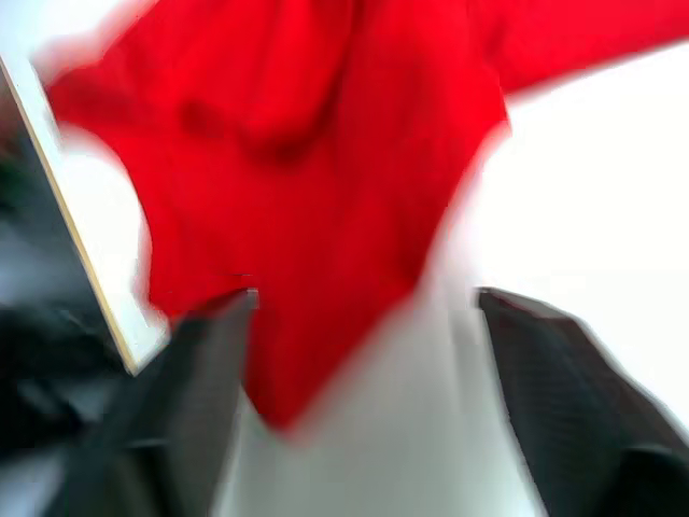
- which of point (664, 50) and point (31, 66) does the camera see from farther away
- point (31, 66)
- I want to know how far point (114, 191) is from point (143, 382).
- 13.5 cm
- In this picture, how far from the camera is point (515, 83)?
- 14.0 cm
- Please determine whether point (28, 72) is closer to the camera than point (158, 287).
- nope
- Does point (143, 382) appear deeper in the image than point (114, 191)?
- nope
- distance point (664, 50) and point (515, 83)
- 4.9 cm
